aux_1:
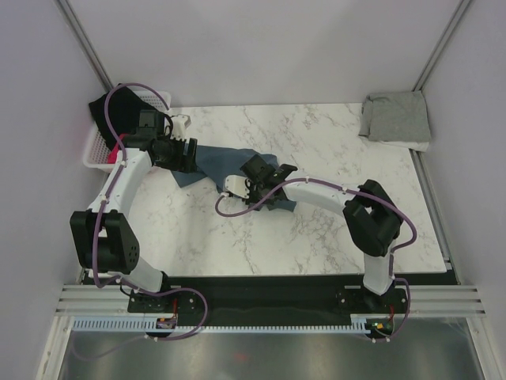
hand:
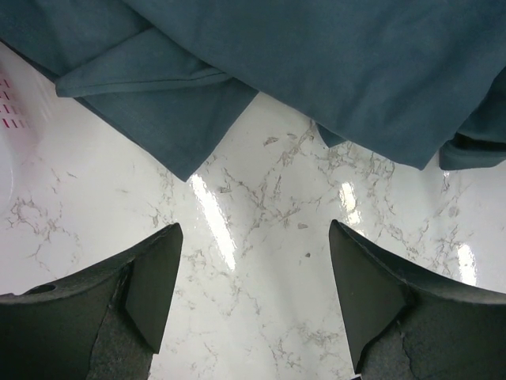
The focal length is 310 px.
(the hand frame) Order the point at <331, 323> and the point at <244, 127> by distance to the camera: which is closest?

point at <244, 127>

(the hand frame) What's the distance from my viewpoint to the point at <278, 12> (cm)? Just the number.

23.8

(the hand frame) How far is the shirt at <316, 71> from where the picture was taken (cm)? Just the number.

25.2

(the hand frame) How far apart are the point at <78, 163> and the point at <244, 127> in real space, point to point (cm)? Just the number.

15.1

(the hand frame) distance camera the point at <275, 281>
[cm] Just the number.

32.6

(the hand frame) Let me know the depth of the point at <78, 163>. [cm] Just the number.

27.3

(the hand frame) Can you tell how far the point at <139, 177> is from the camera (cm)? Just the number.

28.2

